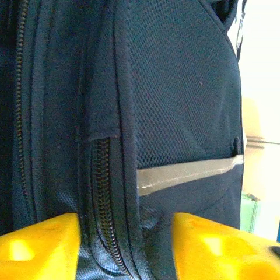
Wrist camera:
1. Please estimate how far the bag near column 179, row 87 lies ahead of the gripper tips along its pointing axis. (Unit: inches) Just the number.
2.4
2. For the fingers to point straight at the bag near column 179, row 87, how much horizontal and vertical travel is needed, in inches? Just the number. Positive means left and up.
-1.2, 1.7
